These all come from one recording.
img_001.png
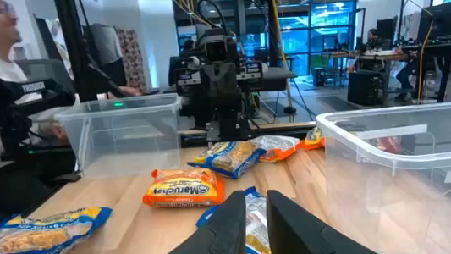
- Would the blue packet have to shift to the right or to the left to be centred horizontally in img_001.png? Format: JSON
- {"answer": "right"}
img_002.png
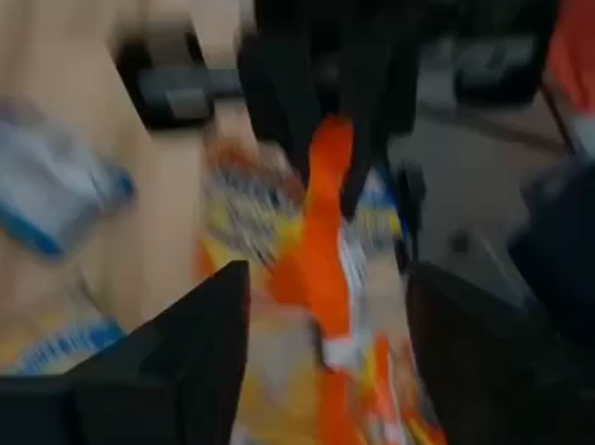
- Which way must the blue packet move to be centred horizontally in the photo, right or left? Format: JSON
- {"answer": "right"}
